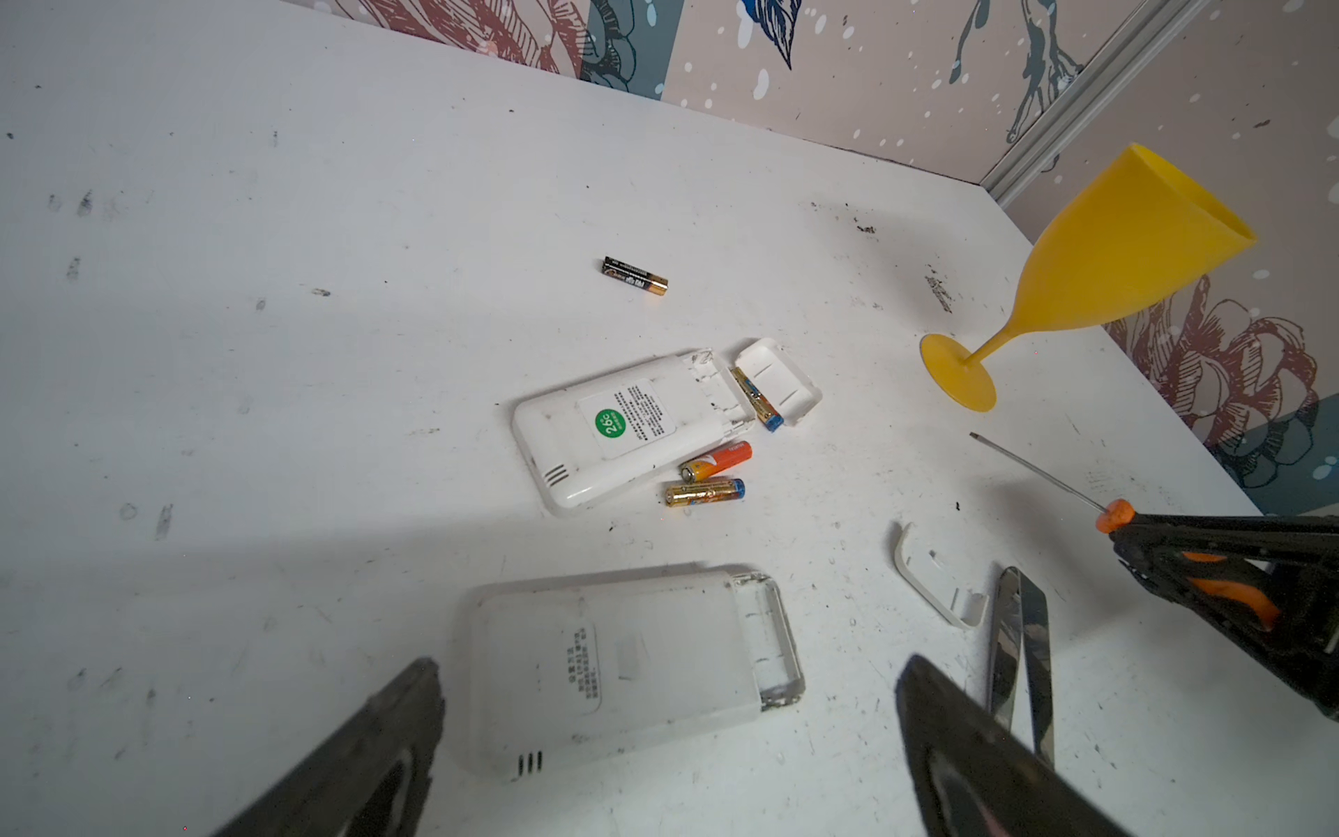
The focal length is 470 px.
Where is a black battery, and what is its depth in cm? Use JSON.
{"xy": [635, 276], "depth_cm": 30.2}
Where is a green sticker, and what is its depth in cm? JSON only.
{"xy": [616, 426], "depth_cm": 22.6}
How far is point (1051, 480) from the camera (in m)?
0.36
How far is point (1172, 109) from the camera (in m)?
0.56
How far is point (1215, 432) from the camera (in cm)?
54.4
